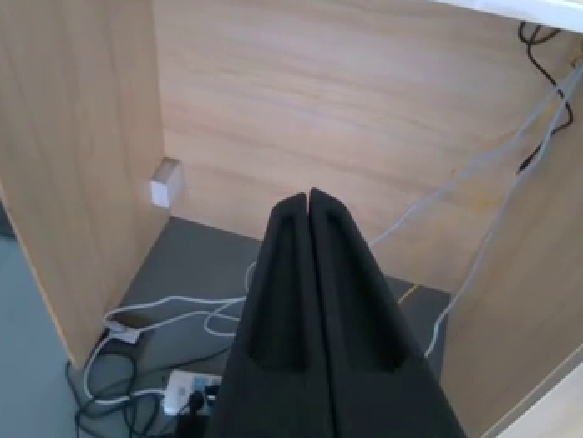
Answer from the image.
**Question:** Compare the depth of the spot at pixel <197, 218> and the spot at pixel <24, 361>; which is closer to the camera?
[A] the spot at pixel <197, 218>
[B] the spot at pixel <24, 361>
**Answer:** B

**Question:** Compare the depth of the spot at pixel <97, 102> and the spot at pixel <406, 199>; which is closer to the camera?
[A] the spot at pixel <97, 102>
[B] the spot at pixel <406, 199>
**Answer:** A

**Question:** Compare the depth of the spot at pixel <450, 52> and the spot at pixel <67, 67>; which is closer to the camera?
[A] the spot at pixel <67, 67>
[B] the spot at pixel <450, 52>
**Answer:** A

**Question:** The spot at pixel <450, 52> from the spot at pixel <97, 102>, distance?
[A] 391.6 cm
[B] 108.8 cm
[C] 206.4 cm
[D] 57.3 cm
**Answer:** D

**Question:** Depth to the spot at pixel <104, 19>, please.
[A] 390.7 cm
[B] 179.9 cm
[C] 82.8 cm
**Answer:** C

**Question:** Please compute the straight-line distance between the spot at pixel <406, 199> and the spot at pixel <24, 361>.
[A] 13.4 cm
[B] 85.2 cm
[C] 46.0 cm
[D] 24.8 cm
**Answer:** B

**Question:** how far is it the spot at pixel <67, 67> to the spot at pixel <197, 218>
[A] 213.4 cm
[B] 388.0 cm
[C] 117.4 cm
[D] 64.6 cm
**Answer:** D

